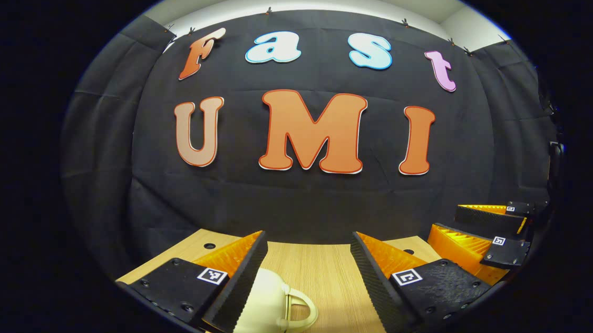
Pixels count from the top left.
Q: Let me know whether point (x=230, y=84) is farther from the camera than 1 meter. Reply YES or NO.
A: NO
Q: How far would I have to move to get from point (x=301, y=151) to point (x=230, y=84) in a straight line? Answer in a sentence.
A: Between point (x=301, y=151) and point (x=230, y=84), the distance is 0.434 meters.
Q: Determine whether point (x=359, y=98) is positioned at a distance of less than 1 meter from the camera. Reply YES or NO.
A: YES
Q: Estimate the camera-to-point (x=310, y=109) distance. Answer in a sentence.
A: Relative to the camera, point (x=310, y=109) sits at a depth of 0.548 meters.
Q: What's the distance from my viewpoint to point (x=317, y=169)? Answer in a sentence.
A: Seen from the camera, point (x=317, y=169) lies at a depth of 0.590 meters.
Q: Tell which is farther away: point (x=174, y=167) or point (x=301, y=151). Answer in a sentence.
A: Seen from the camera, of point (x=174, y=167) and point (x=301, y=151) the further one is point (x=174, y=167).
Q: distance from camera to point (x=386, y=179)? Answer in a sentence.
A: The camera sees point (x=386, y=179) at a depth of 0.562 meters.
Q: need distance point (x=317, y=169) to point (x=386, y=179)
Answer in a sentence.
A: A string stretched from point (x=317, y=169) to point (x=386, y=179) would measure 0.265 meters.
